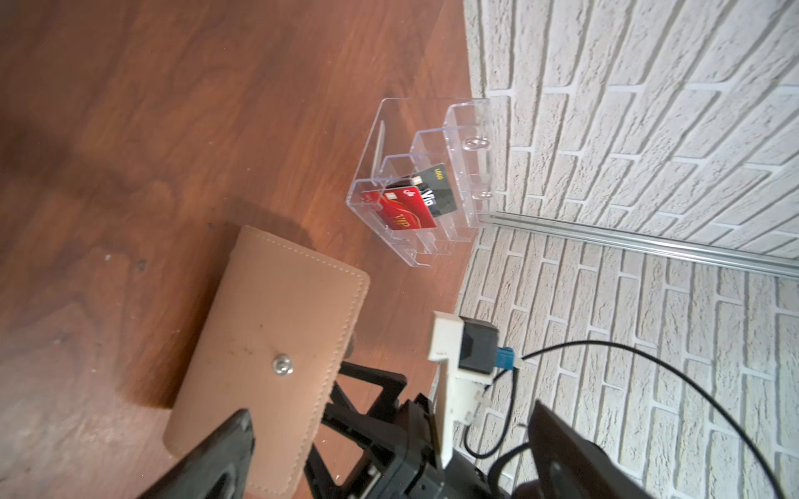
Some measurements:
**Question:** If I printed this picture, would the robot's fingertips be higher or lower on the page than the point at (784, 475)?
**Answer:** In the picture, the robot's fingertips appear higher than the point at (784, 475).

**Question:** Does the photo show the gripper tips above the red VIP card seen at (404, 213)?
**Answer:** No.

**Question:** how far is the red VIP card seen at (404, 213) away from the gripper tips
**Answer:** The gap is 0.216 m.

